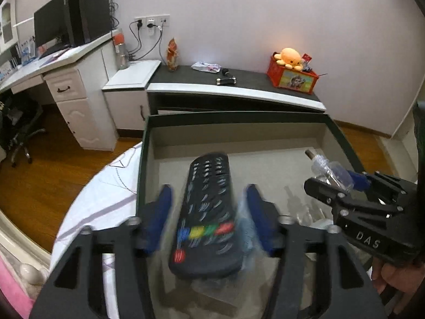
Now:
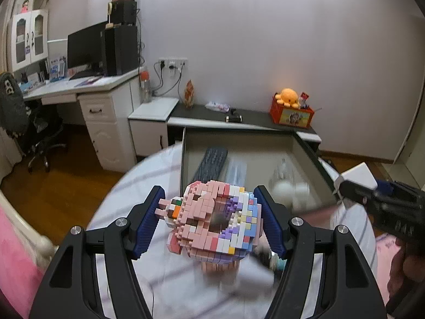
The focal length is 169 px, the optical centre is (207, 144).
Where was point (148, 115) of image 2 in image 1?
[125, 83]
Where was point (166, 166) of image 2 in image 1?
[123, 192]
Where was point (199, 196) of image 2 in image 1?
moved
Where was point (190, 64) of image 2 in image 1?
[172, 21]
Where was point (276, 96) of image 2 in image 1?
[275, 56]
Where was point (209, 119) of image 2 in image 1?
[197, 82]
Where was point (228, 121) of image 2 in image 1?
[219, 83]
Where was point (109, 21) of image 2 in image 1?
out of view
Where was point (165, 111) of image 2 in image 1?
[144, 77]
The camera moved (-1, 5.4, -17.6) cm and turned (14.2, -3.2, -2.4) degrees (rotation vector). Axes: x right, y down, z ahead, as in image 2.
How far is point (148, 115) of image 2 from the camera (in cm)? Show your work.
Same point in image 1: (125, 83)
Lens distortion: too large to triangulate
Depth ≈ 114.8 cm
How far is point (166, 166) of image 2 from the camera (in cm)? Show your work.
Same point in image 1: (123, 192)
Lens distortion: too large to triangulate
Depth ≈ 34.5 cm
